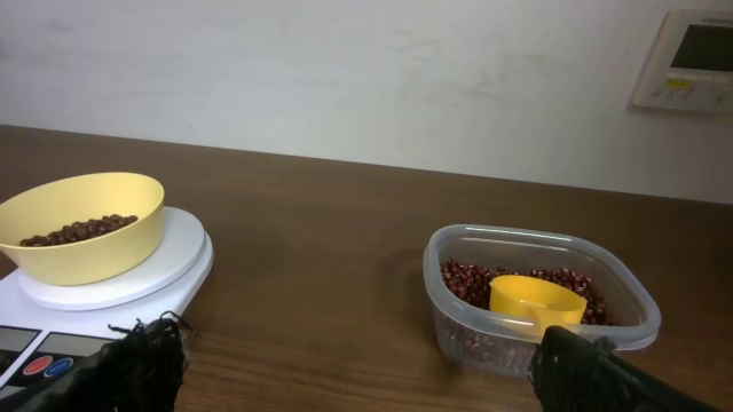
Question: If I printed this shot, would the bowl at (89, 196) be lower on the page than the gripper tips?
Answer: no

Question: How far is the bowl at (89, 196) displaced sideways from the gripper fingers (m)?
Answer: 0.256 m to the left

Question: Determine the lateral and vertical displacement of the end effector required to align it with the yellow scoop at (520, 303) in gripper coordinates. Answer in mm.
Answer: 109 mm to the right and 98 mm down

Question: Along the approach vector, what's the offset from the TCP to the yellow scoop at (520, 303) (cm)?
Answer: 13.5 cm

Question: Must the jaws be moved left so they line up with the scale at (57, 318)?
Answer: yes

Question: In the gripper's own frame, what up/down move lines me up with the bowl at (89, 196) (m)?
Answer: 0.063 m down

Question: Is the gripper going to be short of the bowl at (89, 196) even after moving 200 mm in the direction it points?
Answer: yes

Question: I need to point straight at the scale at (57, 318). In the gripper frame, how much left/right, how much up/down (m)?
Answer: 0.227 m to the left and 0.118 m down

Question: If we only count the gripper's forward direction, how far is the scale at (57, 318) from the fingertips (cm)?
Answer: 13.9 cm

